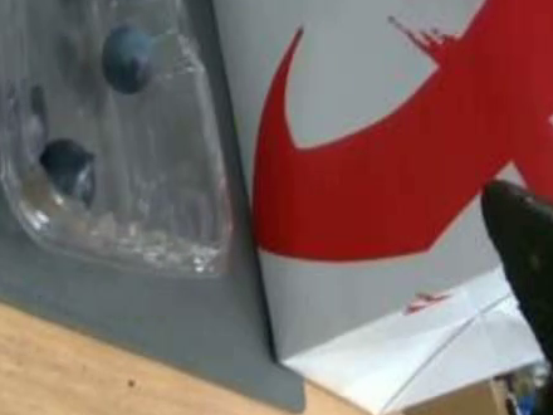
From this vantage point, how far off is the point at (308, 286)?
Its depth is about 314 mm.

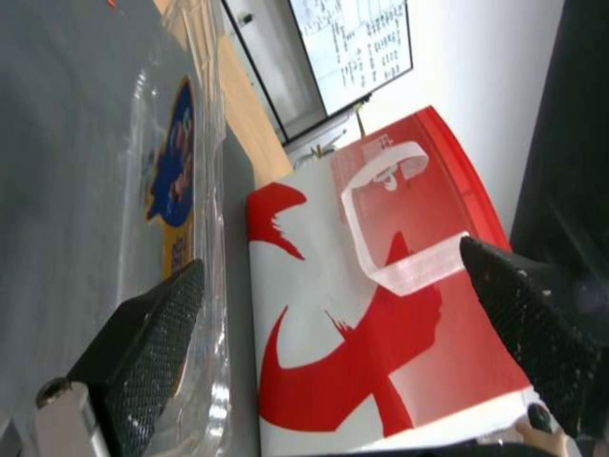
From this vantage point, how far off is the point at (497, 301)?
Its depth is about 96 mm.

